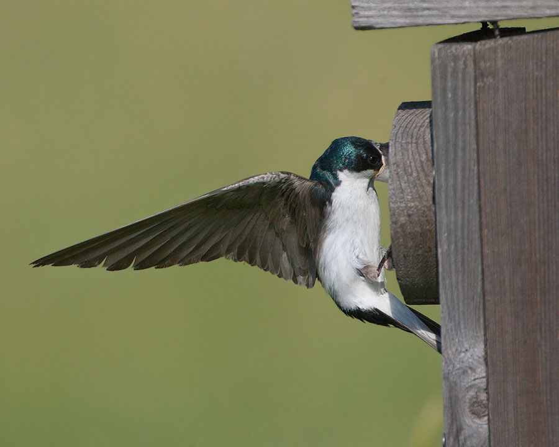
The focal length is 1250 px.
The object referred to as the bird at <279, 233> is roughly 16 centimetres long.
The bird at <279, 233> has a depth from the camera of 58 centimetres.
